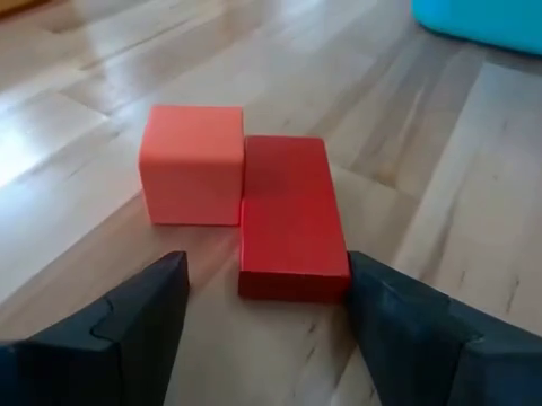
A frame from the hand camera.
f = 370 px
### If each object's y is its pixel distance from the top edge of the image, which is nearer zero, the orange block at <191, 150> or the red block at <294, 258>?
The orange block

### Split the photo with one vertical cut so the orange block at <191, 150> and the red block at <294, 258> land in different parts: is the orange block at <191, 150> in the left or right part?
Left

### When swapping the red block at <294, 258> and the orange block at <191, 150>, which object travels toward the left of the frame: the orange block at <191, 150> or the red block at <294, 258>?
The red block

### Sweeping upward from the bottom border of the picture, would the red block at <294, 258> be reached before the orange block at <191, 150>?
Yes

